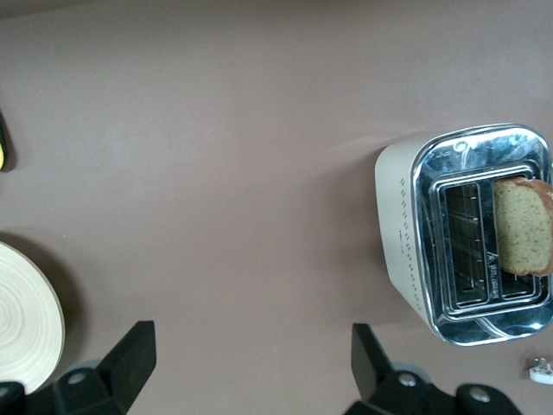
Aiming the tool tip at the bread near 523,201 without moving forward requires 26.8 centimetres right and 4.6 centimetres up.
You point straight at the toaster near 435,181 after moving 18.1 centimetres right and 6.7 centimetres up.
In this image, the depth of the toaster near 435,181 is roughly 35.8 centimetres.
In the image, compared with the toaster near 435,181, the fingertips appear lower.
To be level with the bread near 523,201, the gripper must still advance 18.6 centimetres.
